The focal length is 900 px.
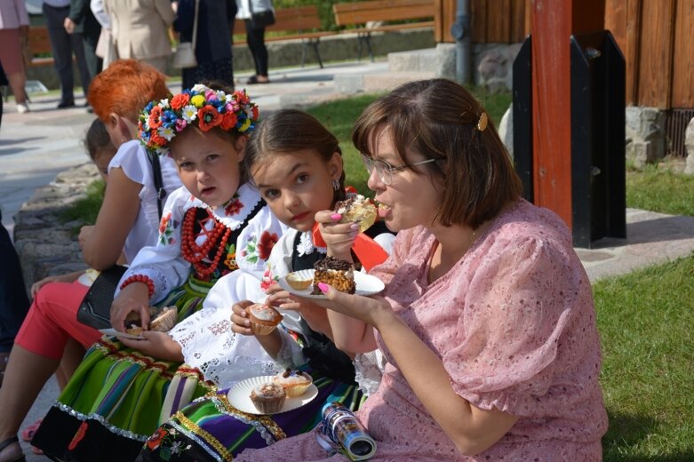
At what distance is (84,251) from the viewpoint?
144 inches

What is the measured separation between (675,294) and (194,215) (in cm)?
225

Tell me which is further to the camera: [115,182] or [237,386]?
[115,182]

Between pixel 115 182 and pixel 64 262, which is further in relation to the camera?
pixel 64 262

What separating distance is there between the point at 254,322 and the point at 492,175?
2.98ft

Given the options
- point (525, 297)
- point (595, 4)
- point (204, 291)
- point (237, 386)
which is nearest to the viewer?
point (525, 297)

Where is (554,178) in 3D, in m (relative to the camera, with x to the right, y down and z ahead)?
(1.17, -0.30, 5.11)

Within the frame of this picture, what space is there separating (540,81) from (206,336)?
2.88m

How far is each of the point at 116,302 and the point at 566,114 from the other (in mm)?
2810

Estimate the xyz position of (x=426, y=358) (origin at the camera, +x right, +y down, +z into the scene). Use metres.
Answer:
(0.18, 0.28, 2.00)

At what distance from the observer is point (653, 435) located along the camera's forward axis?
296 centimetres

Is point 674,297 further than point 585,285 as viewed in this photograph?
Yes

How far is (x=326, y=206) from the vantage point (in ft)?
9.34

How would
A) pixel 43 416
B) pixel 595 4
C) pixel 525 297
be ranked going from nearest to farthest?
pixel 525 297 < pixel 43 416 < pixel 595 4

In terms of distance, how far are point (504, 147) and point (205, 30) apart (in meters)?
6.18

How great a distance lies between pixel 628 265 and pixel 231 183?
2.46 m

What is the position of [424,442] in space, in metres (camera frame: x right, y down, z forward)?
(0.18, 0.49, 2.10)

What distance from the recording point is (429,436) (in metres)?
2.10

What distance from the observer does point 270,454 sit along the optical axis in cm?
227

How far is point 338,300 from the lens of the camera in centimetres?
210

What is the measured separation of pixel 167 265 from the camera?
135 inches

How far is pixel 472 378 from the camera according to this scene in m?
1.91

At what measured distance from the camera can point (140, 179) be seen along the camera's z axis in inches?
142
